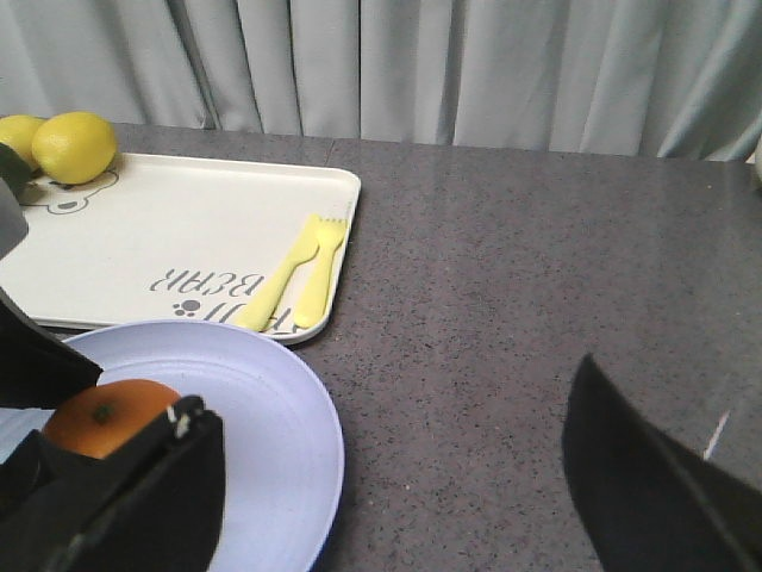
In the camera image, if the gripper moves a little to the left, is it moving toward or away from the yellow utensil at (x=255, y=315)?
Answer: toward
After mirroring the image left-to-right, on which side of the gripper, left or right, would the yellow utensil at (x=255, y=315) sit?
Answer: right
